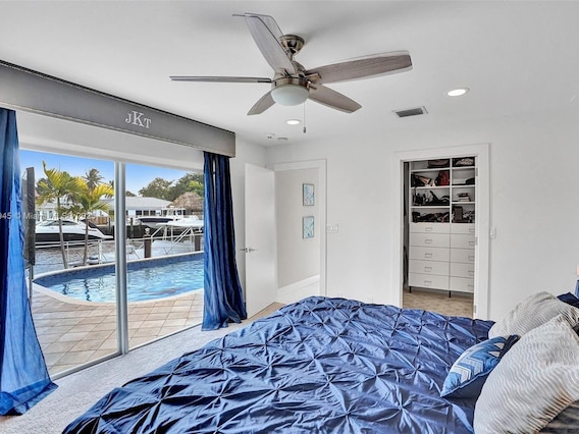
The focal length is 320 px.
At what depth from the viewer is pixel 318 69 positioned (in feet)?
5.74

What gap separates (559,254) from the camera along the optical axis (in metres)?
3.14

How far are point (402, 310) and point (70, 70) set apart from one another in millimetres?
3011

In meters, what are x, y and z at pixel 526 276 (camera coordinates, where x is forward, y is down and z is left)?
(3.28, 0.62, -2.45)

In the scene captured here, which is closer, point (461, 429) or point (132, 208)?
point (461, 429)

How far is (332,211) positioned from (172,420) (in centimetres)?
349

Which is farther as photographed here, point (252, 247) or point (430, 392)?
point (252, 247)

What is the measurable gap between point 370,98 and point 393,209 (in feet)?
5.13

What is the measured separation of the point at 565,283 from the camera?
3134mm

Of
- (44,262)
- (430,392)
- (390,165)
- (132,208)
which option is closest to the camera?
(430,392)

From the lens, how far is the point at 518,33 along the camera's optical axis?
1803 millimetres

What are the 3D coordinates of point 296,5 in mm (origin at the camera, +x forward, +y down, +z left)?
(1566, -1038, -32)

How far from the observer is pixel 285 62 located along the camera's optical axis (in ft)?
5.32

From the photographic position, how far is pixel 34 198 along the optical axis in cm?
264

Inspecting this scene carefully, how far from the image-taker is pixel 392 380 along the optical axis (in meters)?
1.46

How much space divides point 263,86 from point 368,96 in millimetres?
941

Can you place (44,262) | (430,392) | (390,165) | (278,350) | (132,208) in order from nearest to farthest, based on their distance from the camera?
(430,392) → (278,350) → (44,262) → (132,208) → (390,165)

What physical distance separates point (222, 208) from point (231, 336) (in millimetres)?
2307

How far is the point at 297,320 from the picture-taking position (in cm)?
223

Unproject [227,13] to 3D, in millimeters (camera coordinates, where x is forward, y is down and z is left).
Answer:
(1641, -1044, 317)

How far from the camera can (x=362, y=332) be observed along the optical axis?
2011 millimetres

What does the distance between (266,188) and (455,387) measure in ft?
12.3

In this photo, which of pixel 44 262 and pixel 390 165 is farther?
pixel 390 165
